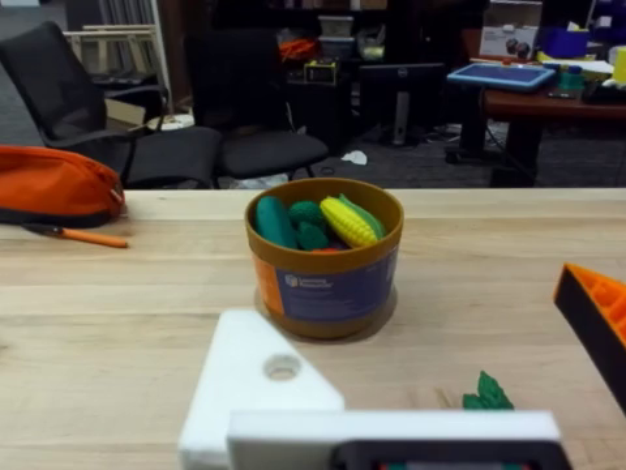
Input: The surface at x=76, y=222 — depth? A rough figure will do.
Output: 23in
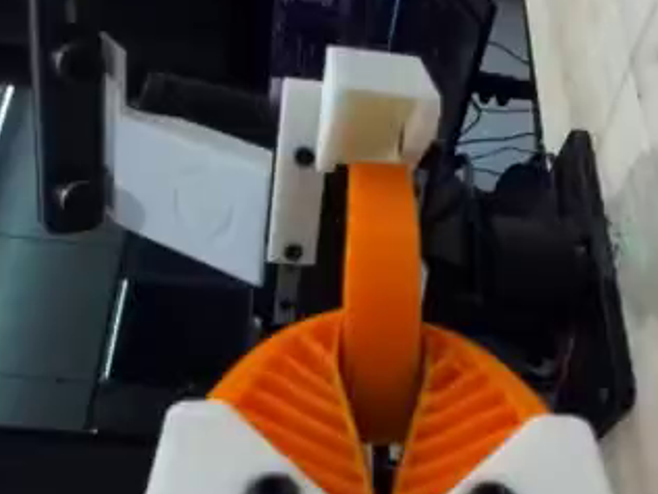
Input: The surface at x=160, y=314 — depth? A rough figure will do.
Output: 125in
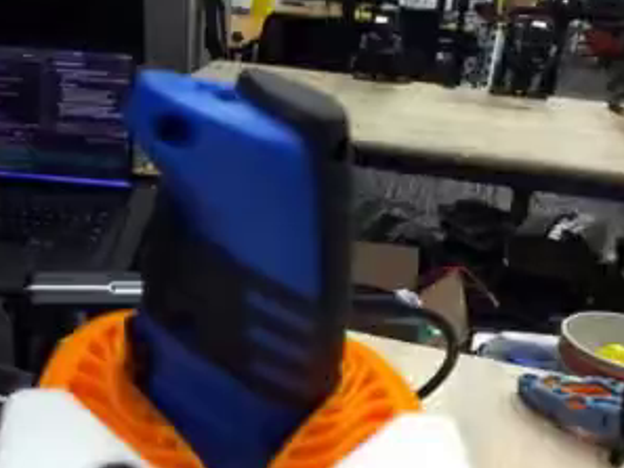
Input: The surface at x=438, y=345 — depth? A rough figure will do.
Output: 40in
